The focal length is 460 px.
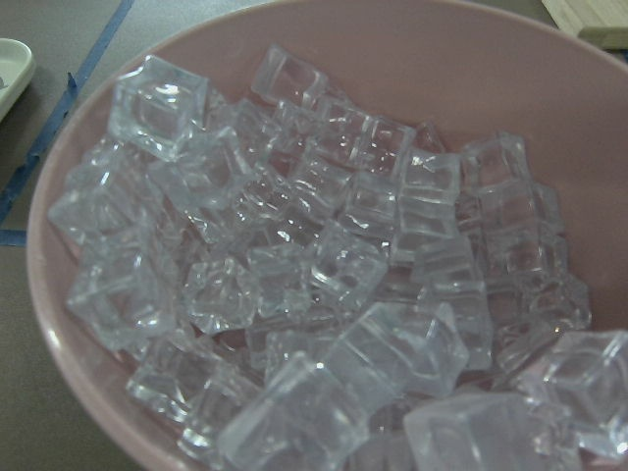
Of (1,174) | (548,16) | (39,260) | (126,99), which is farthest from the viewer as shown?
(548,16)

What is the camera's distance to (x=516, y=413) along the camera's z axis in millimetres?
92

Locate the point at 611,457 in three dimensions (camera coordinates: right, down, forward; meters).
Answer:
(0.071, 0.052, 0.107)

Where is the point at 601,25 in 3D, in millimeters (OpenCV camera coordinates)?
(214, -159, 337)

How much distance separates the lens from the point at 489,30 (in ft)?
0.683

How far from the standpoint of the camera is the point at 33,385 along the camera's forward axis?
0.193 m

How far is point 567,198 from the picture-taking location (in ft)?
0.687

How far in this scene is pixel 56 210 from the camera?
5.06 inches

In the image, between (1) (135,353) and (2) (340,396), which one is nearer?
(2) (340,396)

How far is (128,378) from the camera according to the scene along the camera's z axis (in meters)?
0.122

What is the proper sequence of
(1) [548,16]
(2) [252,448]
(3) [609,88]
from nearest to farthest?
(2) [252,448] → (3) [609,88] → (1) [548,16]

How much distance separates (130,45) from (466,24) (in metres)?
0.252

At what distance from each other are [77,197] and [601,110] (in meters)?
0.206

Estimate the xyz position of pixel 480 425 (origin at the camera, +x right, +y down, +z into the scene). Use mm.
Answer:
(31, 35, 85)

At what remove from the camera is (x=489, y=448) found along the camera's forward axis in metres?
0.084

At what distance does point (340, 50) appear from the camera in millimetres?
217

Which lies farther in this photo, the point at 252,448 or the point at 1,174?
the point at 1,174

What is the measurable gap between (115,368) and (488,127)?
189 mm

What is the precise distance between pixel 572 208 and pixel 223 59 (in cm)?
16.8

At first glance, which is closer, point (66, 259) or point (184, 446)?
point (184, 446)

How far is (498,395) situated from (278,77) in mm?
165

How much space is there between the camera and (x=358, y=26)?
213 mm

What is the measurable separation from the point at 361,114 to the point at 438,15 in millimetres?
58
